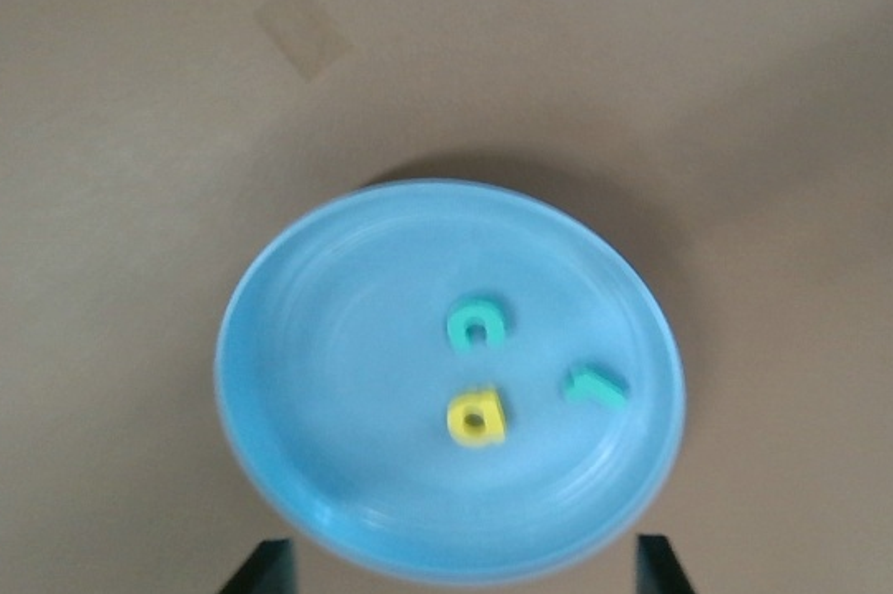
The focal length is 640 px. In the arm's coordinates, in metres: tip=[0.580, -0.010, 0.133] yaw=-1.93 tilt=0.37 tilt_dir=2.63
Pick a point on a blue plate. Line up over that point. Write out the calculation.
Blue plate: pixel (307, 410)
Going straight down, the gripper lands at: (500, 333)
Error right in the image ~ -0.090 m
Error up in the image ~ -0.039 m
Image right, in the arm's axes = (cos(yaw), sin(yaw)) = (cos(-1.93), sin(-1.93)) = (-0.352, -0.936)
Image up, in the arm's axes = (-sin(yaw), cos(yaw)) = (0.936, -0.352)
Move = error right * image right + error up * image up = -0.090 * (-0.352, -0.936) + (-0.039) * (0.936, -0.352) = (-0.005, 0.098) m
Target = tip + move = (0.580, -0.010) + (-0.005, 0.098) = (0.575, 0.088) m
Length of the move = sqrt((-0.005)**2 + 0.098**2) = 0.098 m
Lined up before the move (within 0.02 m)? 0.098 >= 0.02, so no
